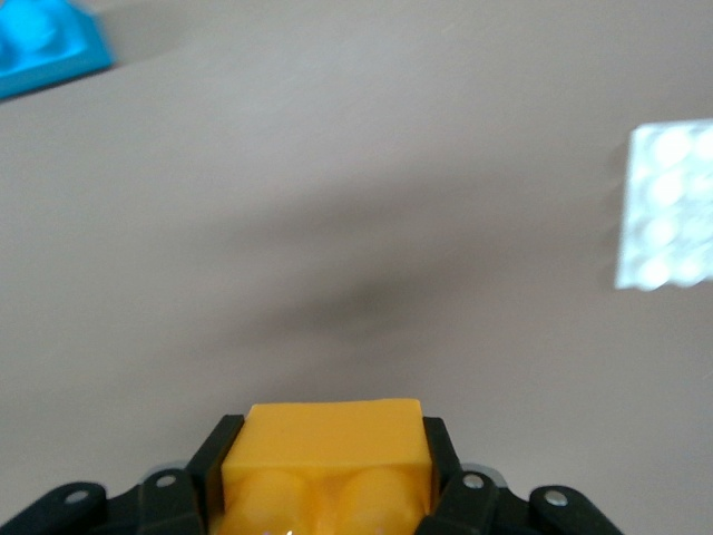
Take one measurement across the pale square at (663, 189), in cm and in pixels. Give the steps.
Physical size ≈ 12.6 cm
Edges: (663, 123), (663, 284)
Size in the image = 284 − 123 = 161 px
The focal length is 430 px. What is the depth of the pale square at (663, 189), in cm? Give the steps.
Distance = focal length × physical size / size in the image = 430 × 12.6 / 161 = 33.7 cm
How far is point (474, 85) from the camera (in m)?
0.308
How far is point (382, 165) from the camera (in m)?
0.320
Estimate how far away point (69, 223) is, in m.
0.318
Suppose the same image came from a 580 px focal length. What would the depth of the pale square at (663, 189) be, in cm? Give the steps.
Distance = focal length × physical size / size in the image = 580 × 12.6 / 161 = 45.4 cm
